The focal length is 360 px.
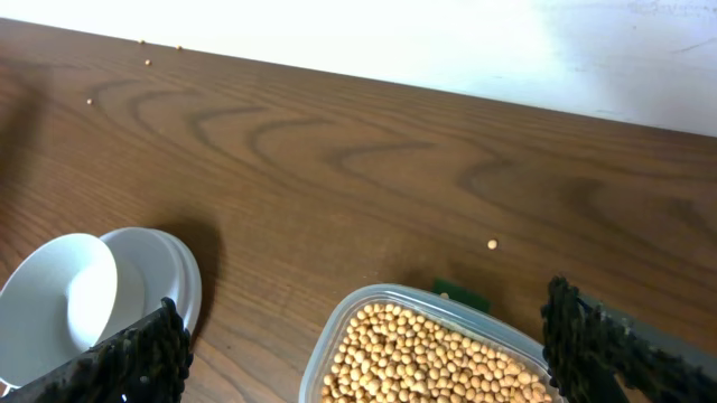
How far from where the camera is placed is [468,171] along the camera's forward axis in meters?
0.341

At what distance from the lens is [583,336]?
0.250 ft

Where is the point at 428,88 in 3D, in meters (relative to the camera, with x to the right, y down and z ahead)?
(0.079, -0.118, 0.389)

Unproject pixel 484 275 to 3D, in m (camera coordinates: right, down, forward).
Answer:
(0.108, 0.064, 0.302)

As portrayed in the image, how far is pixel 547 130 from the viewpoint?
340mm

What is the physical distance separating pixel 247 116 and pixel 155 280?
20.8cm

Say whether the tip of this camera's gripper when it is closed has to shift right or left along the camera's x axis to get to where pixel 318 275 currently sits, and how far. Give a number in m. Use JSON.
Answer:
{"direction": "left", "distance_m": 0.033}

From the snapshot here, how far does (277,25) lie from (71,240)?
28.7cm

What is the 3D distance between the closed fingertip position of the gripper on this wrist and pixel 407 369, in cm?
16.7

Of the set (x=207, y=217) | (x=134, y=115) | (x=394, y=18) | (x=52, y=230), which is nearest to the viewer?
(x=394, y=18)

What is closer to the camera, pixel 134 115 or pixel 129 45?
pixel 134 115

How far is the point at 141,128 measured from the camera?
467mm

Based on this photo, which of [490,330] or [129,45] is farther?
[129,45]

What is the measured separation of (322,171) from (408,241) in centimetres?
11.7

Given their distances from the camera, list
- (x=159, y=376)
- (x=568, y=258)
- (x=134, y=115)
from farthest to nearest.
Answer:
(x=134, y=115) > (x=568, y=258) > (x=159, y=376)

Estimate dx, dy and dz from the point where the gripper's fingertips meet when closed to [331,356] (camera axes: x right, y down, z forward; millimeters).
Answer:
(-16, 71, 149)

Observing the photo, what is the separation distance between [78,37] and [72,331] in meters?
0.502

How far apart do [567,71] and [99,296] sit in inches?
18.05

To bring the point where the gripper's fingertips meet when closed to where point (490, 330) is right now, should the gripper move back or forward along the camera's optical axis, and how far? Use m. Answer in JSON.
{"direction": "forward", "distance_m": 0.132}

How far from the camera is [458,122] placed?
36.4 centimetres

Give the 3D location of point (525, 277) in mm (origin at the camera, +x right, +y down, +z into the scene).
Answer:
(139, 63, 294)

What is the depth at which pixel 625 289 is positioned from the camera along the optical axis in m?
0.274

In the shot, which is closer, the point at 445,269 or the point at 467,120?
the point at 445,269

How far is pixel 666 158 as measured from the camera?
1.002 ft

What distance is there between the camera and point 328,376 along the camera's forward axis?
0.790 feet

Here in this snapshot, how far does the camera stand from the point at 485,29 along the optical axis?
29.7 cm

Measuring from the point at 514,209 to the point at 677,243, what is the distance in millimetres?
119
